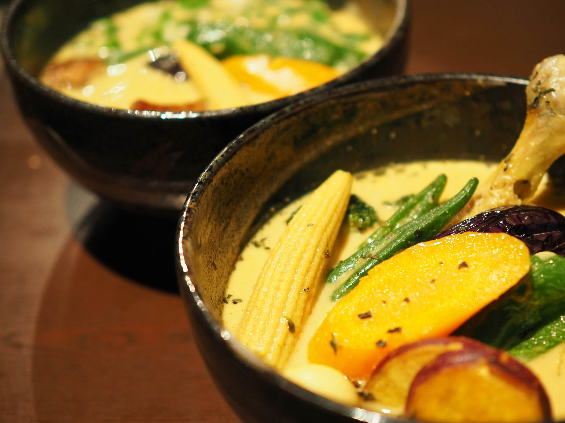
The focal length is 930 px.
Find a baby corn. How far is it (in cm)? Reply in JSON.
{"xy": [294, 272], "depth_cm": 28.2}
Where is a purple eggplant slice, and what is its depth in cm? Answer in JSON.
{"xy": [530, 228], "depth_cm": 27.8}
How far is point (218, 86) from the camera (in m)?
0.390
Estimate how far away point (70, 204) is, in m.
0.419
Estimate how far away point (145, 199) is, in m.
0.353
